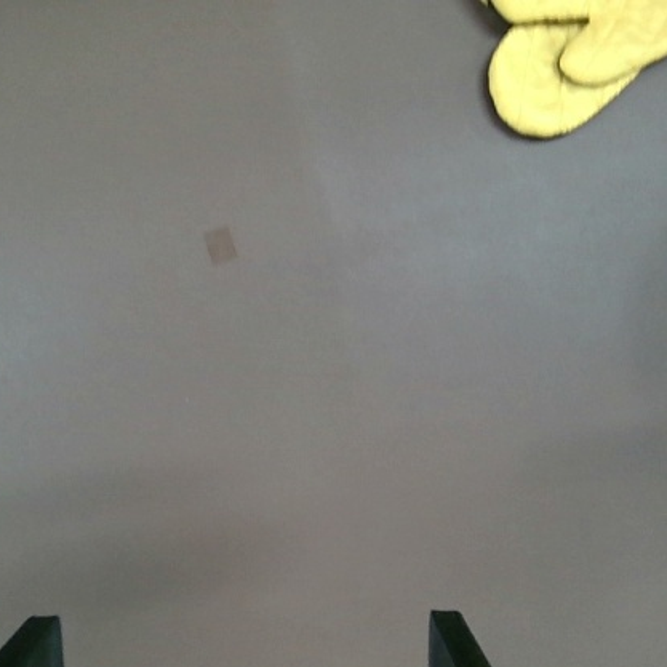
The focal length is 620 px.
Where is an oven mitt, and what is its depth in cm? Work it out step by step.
Pixel: (536, 103)
Endpoints: (507, 33), (591, 117)
Size in pixels = √((591 - 507)² + (117 - 33)²) = 119 px
Real size ≈ 10.1 cm
Distance from the camera = focal length × real size / size in pixels = 620 × 10.1 / 119 = 52.6 cm
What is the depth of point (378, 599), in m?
0.58
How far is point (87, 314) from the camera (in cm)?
56.1
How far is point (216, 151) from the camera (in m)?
0.55
